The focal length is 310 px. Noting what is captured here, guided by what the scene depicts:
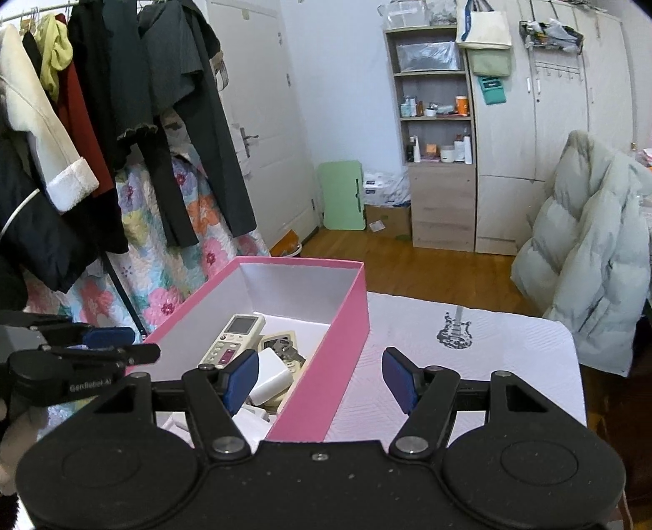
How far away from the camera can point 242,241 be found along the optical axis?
130.8 cm

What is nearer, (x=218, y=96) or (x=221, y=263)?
(x=218, y=96)

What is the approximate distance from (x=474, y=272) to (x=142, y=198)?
176.8cm

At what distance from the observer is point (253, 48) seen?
5.470 feet

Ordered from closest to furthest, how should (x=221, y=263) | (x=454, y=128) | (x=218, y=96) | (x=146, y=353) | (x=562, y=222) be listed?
1. (x=146, y=353)
2. (x=562, y=222)
3. (x=218, y=96)
4. (x=221, y=263)
5. (x=454, y=128)

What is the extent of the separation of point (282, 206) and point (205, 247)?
1072mm

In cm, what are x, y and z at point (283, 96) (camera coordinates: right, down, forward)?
(-30.4, -125.2, 204.9)

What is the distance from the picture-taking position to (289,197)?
88.68 inches

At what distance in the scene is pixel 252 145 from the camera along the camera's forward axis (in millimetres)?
1810

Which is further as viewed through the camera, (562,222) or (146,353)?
(562,222)

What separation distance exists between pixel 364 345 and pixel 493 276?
5.239ft

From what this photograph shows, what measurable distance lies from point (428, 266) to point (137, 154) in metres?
1.69

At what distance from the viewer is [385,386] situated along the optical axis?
1.109 ft

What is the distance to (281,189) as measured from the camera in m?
2.15

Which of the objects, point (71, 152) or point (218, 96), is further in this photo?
point (218, 96)

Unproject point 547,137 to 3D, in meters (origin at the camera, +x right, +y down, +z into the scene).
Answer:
(1.288, -0.768, 1.356)

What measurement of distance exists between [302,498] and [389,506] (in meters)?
0.01

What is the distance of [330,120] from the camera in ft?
7.26

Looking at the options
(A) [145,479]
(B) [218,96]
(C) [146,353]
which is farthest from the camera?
(B) [218,96]

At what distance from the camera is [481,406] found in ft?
0.26

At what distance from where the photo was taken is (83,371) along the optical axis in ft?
0.46

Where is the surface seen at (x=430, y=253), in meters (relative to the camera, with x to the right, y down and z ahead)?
(0.707, -0.087, 2.030)

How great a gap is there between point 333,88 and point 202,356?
2221 millimetres
